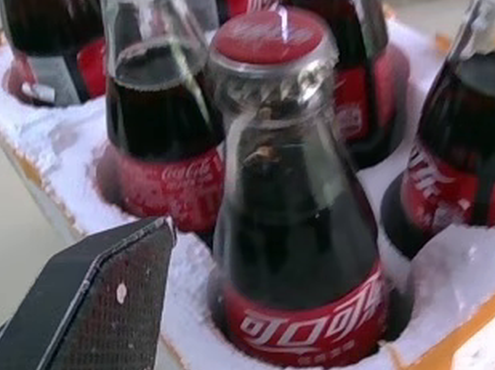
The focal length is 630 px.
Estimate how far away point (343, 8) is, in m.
0.236
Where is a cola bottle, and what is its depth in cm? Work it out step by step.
Location: (301, 298)
Endpoints: (292, 9), (305, 365)
Size in pixels = sqrt((305 - 292)^2 + (365 - 9)^2) = 356 px
Actual size ≈ 9.6 cm
Distance from the camera = focal length * actual size / size in pixels = 630 * 9.6 / 356 = 17.0 cm
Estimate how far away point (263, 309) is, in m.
0.169
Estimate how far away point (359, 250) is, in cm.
16.9
